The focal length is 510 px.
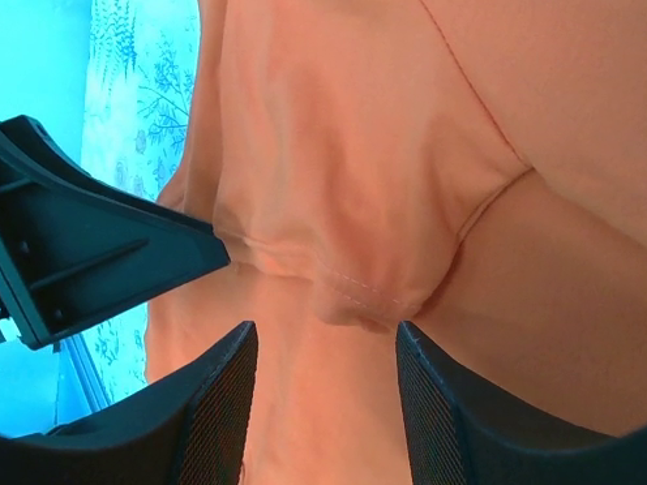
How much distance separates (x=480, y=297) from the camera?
0.505 feet

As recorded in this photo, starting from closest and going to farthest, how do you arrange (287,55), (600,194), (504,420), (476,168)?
(504,420) < (600,194) < (476,168) < (287,55)

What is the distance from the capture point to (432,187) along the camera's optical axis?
15.3cm

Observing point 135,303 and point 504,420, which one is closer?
point 504,420

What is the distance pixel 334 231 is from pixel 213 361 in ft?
0.257

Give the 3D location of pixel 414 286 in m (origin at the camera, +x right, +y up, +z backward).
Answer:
(0.029, -0.014, -0.163)

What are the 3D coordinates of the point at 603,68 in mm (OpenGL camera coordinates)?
(63, 39, -115)

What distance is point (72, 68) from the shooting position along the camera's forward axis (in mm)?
500

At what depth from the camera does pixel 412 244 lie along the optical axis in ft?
0.535

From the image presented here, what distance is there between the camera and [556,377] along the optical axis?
0.136 meters

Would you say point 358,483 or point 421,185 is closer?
point 421,185

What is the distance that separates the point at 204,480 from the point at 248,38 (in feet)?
0.670

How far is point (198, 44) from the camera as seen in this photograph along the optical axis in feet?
0.891

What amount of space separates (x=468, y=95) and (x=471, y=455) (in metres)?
0.103

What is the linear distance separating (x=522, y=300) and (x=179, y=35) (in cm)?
26.5

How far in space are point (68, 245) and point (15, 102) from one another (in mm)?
363

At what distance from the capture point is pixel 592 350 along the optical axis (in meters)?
0.128

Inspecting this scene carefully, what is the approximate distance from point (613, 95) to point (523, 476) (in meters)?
0.097

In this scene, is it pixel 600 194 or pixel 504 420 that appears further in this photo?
pixel 600 194

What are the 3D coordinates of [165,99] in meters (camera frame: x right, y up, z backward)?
(-0.104, 0.093, -0.340)

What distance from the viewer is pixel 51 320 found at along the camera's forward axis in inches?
8.06

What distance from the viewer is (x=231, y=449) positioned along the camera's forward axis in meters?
0.109

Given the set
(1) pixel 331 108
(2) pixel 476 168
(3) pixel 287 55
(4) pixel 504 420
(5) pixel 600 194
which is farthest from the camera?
(3) pixel 287 55
